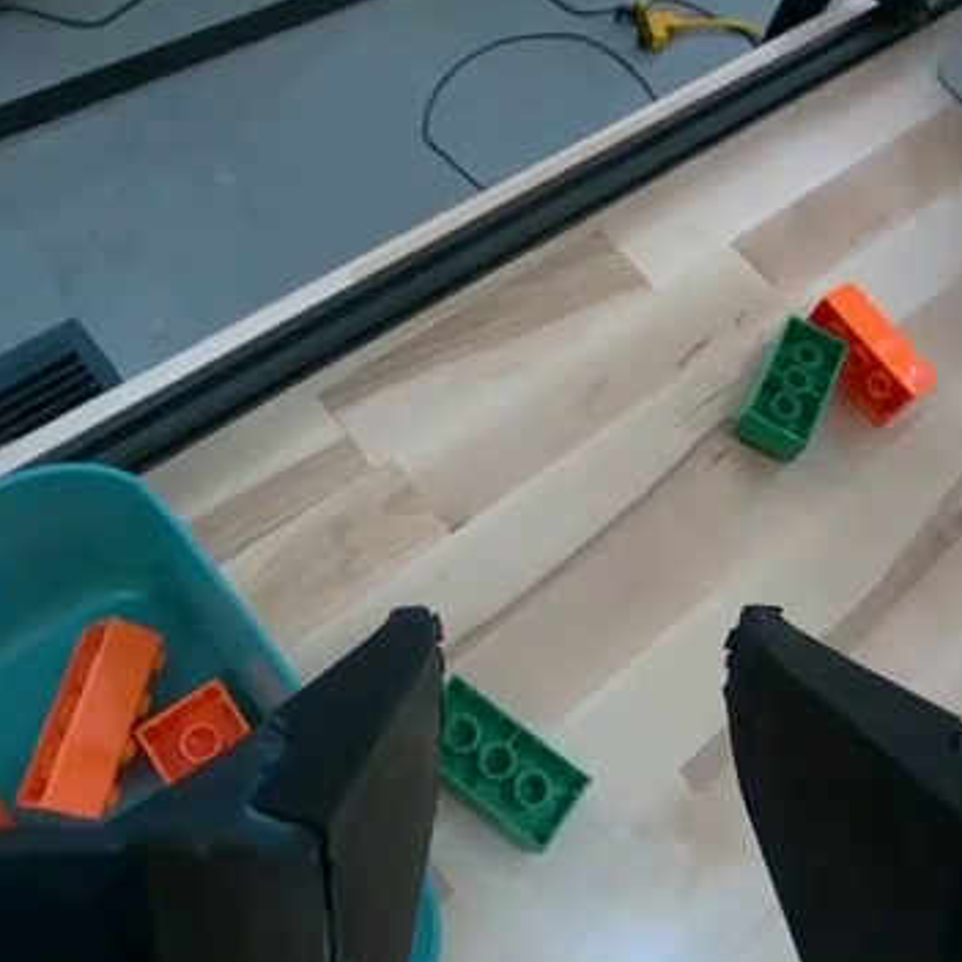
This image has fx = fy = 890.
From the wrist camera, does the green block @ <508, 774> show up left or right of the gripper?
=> left
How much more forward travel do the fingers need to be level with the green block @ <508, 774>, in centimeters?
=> about 16.8 centimeters
